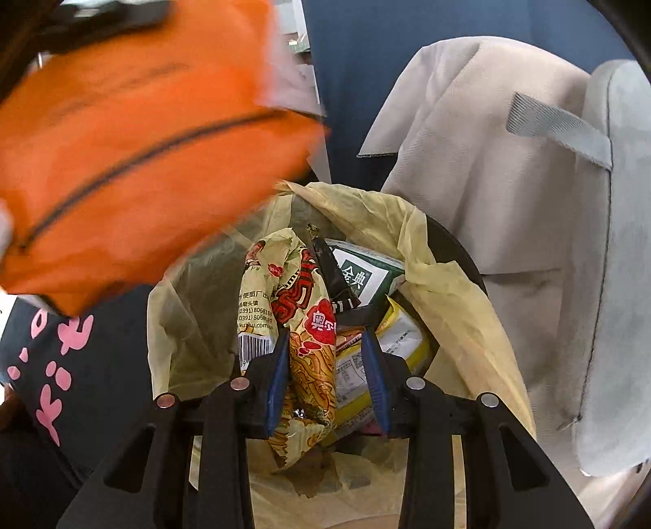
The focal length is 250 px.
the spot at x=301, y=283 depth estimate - 135 mm.
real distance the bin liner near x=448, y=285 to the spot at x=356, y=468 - 117 mm.
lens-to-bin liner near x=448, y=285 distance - 146 mm.
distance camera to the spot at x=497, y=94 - 95 mm.
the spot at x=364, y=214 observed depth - 206 mm.
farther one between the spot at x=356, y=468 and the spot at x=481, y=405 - The spot at x=356, y=468.
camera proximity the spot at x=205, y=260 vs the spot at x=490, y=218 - The spot at x=490, y=218.
